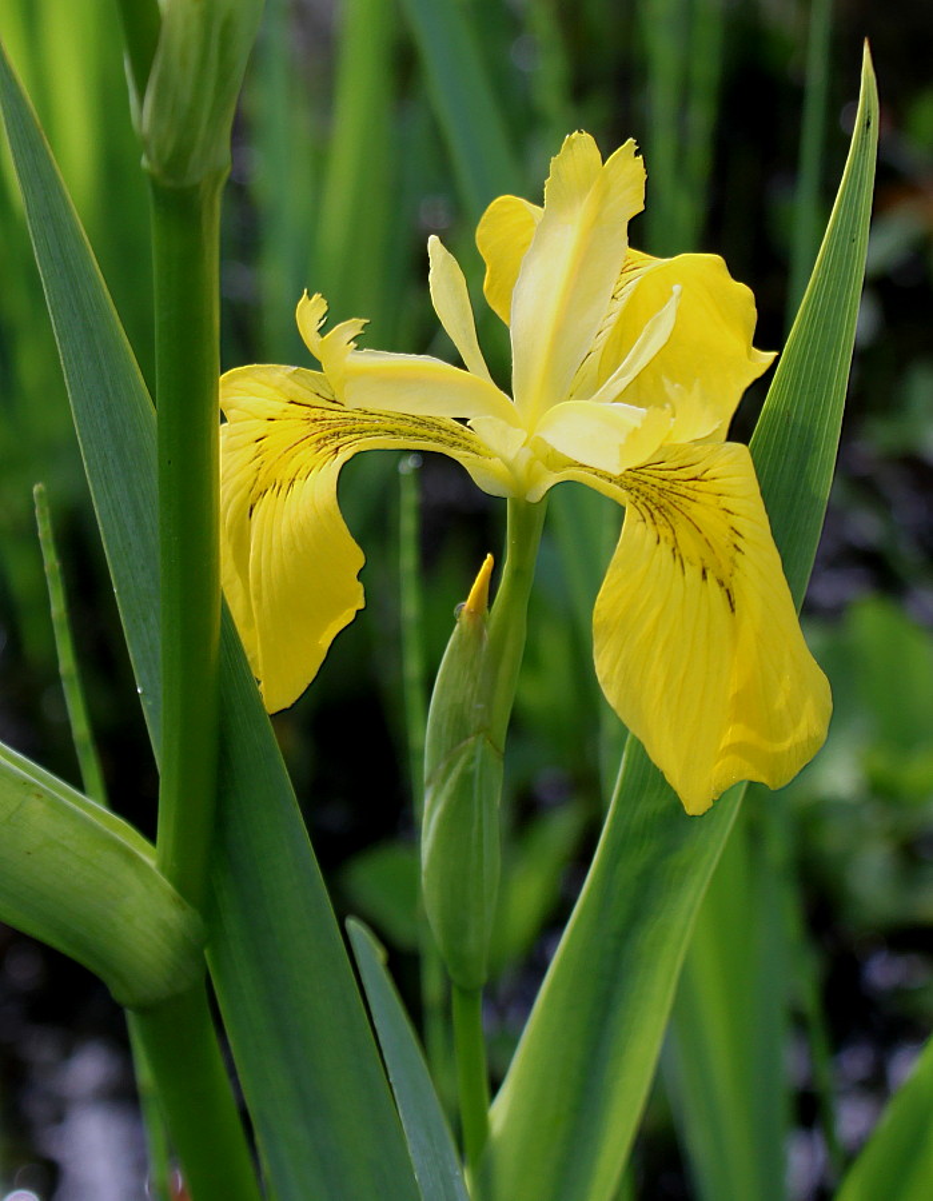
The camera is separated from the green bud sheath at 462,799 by 26.9 cm.
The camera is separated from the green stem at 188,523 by 22.7 cm.
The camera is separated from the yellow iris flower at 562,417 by 25.6 cm.
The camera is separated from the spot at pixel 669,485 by 24.8 cm.
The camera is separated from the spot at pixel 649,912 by 27.2 cm.
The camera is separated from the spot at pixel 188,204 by 21.2 cm.
